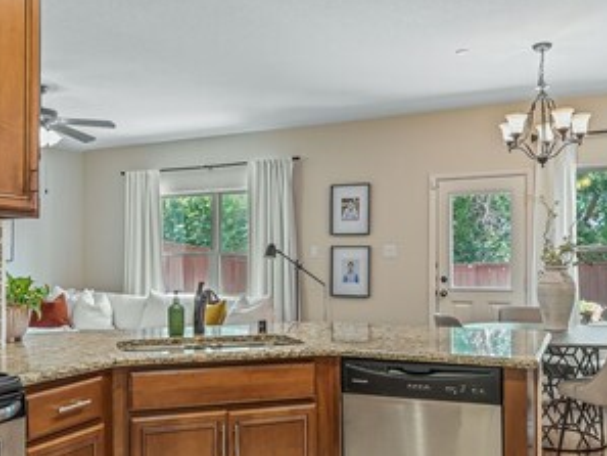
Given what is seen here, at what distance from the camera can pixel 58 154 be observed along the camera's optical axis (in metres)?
7.50

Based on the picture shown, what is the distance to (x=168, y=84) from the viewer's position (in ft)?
16.9

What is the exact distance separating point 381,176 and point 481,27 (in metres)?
2.41

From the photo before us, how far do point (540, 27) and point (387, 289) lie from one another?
291cm

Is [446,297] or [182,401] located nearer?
[182,401]

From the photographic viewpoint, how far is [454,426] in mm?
2263

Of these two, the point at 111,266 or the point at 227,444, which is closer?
the point at 227,444

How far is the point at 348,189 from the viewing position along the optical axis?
639 centimetres

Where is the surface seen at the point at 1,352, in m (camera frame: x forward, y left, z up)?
(2.27, 1.10, -0.45)

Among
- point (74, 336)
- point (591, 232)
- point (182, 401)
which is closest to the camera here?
point (182, 401)

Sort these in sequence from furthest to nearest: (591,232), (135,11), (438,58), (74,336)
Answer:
1. (591,232)
2. (438,58)
3. (135,11)
4. (74,336)

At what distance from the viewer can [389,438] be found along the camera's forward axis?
2353mm

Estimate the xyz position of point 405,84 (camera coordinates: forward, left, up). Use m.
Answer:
(5.21, -0.80, 1.12)

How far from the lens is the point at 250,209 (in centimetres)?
676

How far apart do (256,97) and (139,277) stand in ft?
9.29

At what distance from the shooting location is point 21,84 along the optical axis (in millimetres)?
2209

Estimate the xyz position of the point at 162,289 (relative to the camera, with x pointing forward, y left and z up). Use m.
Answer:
(7.26, 1.61, -0.70)

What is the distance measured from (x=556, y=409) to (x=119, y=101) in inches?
169

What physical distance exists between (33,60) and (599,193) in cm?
470

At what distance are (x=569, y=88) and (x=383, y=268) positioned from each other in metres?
2.21

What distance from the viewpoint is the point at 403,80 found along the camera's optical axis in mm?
5098

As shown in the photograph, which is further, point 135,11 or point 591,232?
point 591,232

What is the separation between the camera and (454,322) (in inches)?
184
